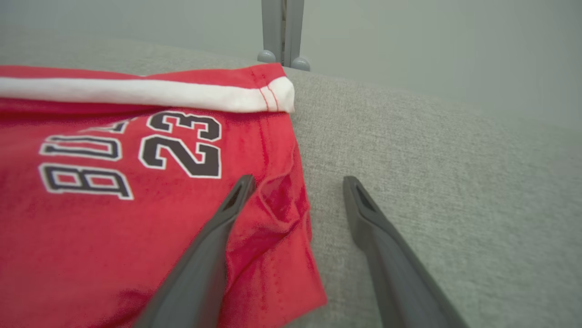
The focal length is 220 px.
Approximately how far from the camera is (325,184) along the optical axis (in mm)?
105

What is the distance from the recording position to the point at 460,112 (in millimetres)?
150

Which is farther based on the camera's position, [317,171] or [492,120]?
[492,120]

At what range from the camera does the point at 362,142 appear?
12.4cm

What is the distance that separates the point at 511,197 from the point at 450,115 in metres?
0.063

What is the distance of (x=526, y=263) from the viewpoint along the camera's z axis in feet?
0.280

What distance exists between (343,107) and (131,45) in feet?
0.560

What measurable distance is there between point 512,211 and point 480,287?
0.046m

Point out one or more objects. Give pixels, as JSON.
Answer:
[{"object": "shorts", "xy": [137, 192]}]

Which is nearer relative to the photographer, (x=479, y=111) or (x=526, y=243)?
(x=526, y=243)

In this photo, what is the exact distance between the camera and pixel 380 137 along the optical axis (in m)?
0.127

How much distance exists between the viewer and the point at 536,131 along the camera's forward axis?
0.471 feet

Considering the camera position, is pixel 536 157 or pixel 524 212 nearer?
pixel 524 212

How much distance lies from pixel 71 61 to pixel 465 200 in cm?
25.9

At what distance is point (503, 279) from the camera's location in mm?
82

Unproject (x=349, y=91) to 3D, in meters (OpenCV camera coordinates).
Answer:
(0.041, -0.049, 0.154)

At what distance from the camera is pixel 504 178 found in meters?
0.113

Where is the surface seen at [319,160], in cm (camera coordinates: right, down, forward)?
(1.5, -0.1, 11.4)
